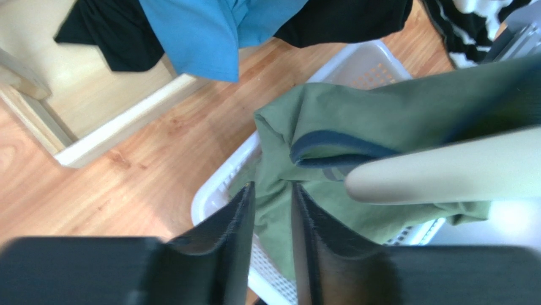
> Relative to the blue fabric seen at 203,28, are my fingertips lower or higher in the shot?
lower
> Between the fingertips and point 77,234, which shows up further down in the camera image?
point 77,234
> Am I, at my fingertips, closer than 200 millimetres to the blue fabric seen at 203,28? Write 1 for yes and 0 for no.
0
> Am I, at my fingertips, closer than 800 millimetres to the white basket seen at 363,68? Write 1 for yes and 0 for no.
1
